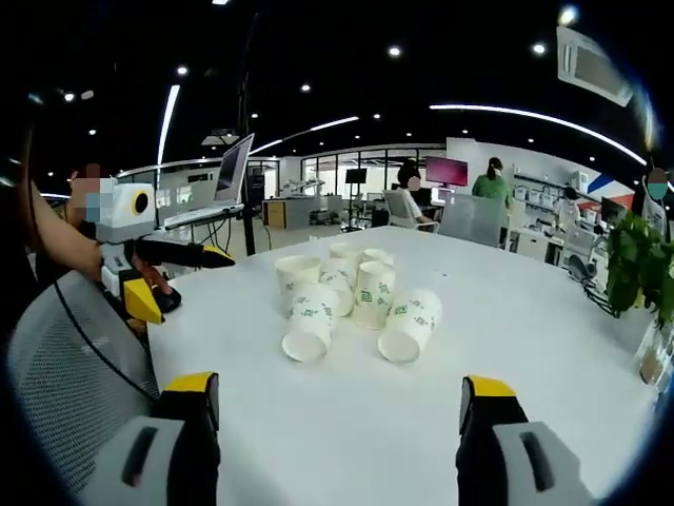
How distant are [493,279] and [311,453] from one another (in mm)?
588

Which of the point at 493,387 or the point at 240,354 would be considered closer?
the point at 493,387

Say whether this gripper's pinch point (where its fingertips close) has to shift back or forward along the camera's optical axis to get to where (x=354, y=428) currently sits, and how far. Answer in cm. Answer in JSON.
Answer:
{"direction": "forward", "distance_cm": 3.7}

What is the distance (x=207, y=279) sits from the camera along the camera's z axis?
0.477m

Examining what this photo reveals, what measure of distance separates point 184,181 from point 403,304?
6502mm

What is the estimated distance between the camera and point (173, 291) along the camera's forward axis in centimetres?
35.6

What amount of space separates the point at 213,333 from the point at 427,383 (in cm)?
29.9

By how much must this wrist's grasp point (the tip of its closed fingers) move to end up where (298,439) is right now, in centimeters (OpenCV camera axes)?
(-4.6, 9.1, 2.4)

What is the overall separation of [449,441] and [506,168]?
17.191ft

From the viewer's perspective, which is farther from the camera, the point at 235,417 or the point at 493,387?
the point at 235,417

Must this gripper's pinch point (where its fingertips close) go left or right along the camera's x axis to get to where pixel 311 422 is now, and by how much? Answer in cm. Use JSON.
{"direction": "left", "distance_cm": 3.6}

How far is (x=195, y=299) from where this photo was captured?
1.251 ft

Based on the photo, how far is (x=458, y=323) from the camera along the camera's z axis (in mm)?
321

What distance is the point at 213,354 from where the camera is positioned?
0.244 metres

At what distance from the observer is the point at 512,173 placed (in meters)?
3.199

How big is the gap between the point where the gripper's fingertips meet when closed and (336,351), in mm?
151

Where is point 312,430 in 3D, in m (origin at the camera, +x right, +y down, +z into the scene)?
(-0.023, 0.143, 0.161)

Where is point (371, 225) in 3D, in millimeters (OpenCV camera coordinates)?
(741, -1043, 4884)

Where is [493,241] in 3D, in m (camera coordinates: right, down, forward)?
(1.031, -0.197, 1.207)

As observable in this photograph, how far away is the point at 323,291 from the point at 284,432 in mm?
177

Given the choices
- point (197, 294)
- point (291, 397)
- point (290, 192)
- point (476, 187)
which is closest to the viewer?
point (291, 397)

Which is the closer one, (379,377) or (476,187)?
(379,377)

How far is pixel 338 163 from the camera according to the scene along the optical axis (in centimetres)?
529.6

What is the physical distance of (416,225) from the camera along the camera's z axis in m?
2.024

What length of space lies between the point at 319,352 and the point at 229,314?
7.60 inches

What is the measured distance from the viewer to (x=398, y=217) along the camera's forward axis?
2.157m

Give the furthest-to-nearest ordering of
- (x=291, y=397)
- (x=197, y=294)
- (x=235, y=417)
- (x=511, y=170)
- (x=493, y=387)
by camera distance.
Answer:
1. (x=511, y=170)
2. (x=197, y=294)
3. (x=291, y=397)
4. (x=235, y=417)
5. (x=493, y=387)
